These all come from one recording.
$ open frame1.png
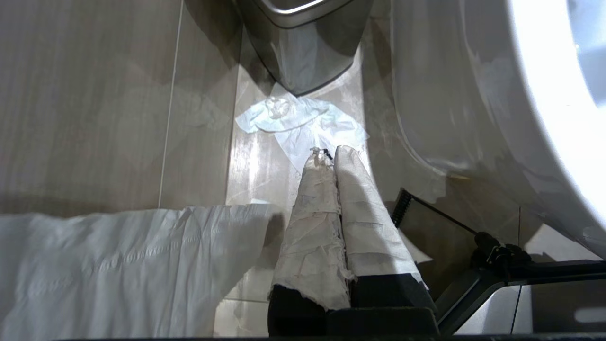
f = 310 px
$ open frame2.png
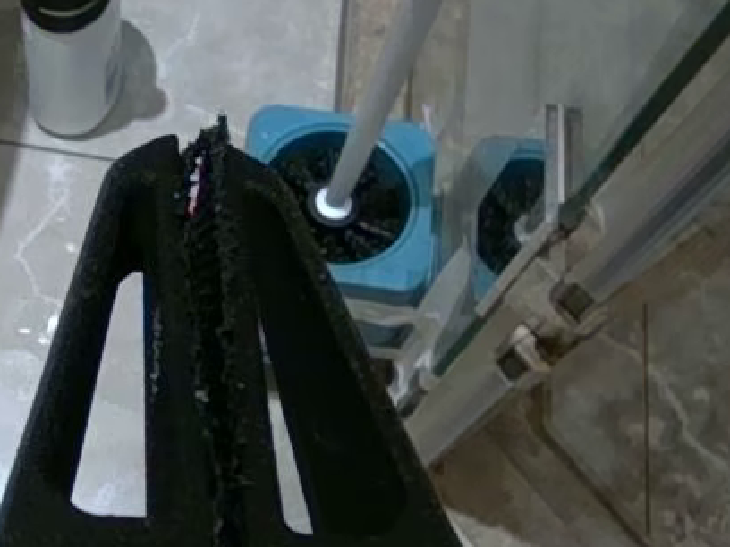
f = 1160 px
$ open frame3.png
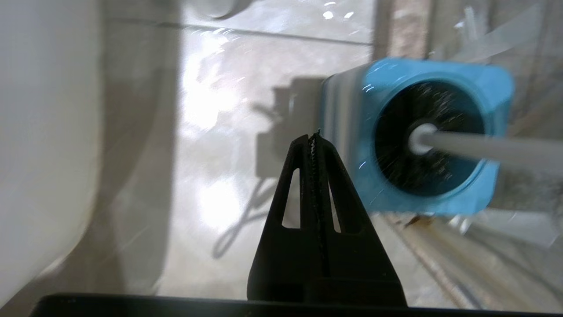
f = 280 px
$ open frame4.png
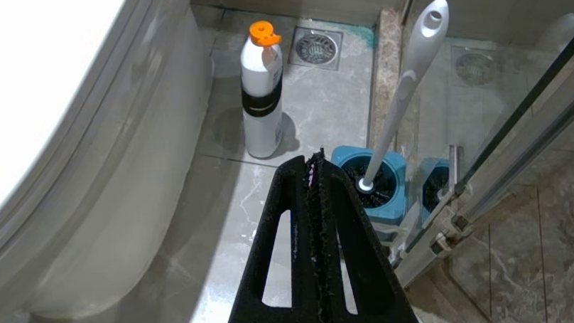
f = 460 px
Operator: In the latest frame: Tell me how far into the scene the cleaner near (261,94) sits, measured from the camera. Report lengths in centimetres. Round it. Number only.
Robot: 65
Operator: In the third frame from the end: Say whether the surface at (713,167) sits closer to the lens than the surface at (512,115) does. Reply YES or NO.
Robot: YES
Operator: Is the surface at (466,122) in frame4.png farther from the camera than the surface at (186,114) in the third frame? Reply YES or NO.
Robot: YES
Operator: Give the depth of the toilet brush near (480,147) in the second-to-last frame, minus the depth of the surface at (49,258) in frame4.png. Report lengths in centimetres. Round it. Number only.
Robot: -24
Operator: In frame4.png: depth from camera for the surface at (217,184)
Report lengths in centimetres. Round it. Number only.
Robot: 78
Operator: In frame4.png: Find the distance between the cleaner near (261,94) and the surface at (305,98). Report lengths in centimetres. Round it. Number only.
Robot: 23
